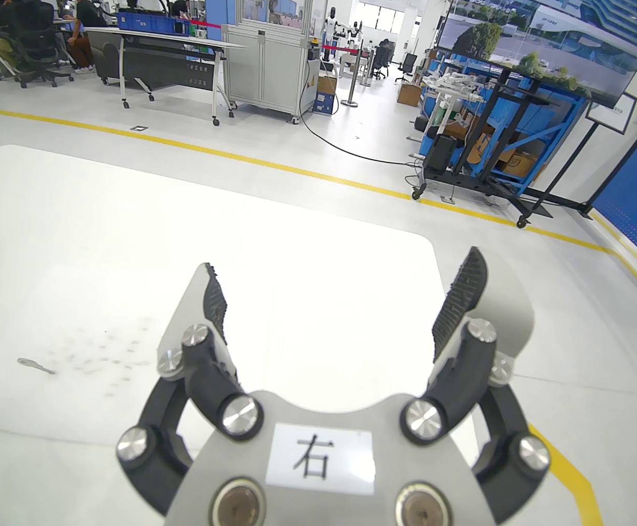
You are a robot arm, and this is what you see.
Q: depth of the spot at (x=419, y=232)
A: Approximately 1.73 m.
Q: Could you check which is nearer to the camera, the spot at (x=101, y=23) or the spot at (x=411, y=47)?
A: The spot at (x=101, y=23).
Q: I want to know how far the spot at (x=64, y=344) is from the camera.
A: Approximately 0.26 m.
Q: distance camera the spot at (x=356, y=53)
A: Approximately 4.63 m.
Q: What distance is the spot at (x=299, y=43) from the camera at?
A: Approximately 2.43 m.
